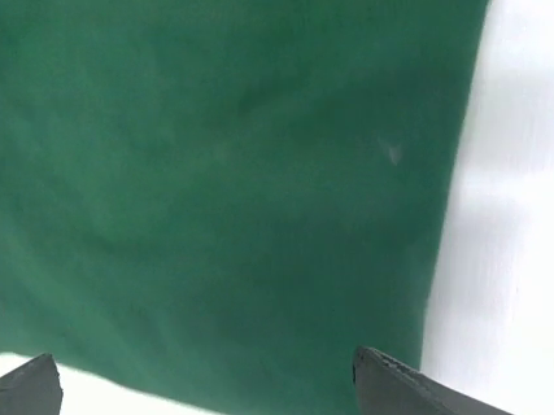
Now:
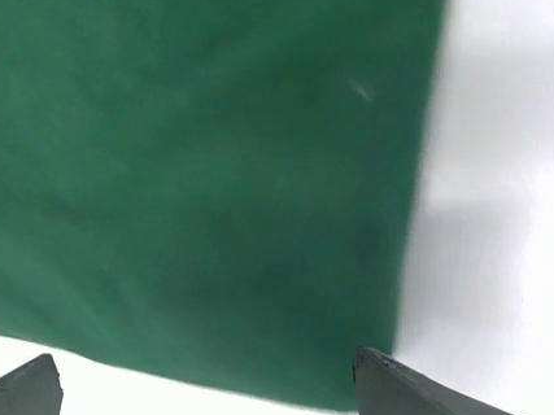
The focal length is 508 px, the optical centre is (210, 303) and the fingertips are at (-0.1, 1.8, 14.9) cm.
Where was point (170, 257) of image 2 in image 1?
[199, 290]
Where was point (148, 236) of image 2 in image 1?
[179, 270]
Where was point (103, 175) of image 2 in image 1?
[138, 210]
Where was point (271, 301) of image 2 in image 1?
[295, 334]
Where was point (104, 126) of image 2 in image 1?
[141, 165]
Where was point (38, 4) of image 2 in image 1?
[84, 52]
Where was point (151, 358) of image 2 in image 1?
[177, 384]
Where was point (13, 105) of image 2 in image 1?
[56, 142]
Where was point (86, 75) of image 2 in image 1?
[127, 123]
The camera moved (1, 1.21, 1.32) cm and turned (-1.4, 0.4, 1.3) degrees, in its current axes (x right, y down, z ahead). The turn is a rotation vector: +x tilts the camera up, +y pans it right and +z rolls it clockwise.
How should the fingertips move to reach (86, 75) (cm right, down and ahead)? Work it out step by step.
In image 1: (127, 123)
Lens distortion: small
Corrected for the turn = (127, 123) rotated by (1.4, -0.4, -1.3) degrees = (118, 111)
Shift in y = 111 - 75 = 36 px
Pixels from centre = 111 - 303 = -192 px
Depth = (focal length * move down - pixels from centre * move ahead) / shift = (508 * 1.21 - (-192) * 1.32) / 36 = (614.68 - (-253.44)) / 36 = 868.12 / 36 = 24.1 cm
Right of the camera = (x - centre x) * depth / focal length = (86 - 210) * 24.1 / 508 = -5.9 cm
Down from the camera = (y - centre y) * depth / focal length = (75 - 303) * 24.1 / 508 = -10.8 cm
Offset = (right, down, depth) - fingertips = (-5.9, -10.8, 24.1) - (-0.1, 1.8, 14.9) = (-5.8, -12.6, 9.2) cm
Would closing now pinch that exact spot? no
